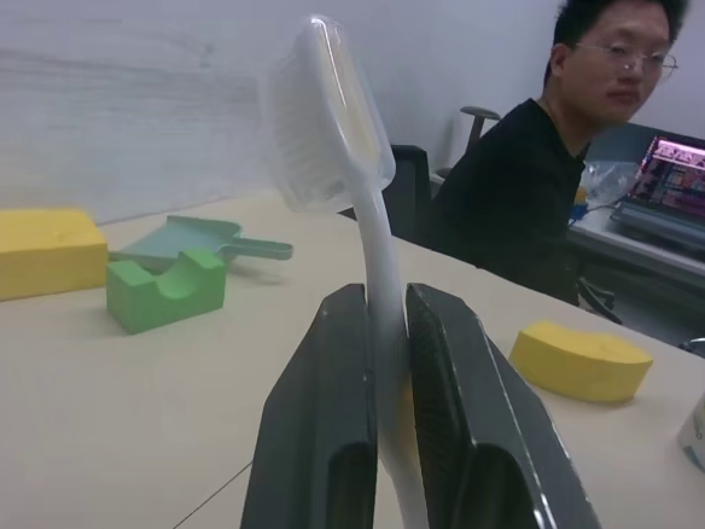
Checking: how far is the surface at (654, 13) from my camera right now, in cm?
80.8 centimeters, roughly.
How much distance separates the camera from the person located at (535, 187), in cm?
The person located at (535, 187) sits about 86.6 centimeters away.
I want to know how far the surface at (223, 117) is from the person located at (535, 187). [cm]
Straight line: 55.5 centimeters.
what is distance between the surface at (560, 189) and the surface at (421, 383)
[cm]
89.8 centimeters
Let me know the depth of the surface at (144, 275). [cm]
Estimated at 40.4 centimeters.
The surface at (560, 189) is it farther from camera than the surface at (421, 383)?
Yes.
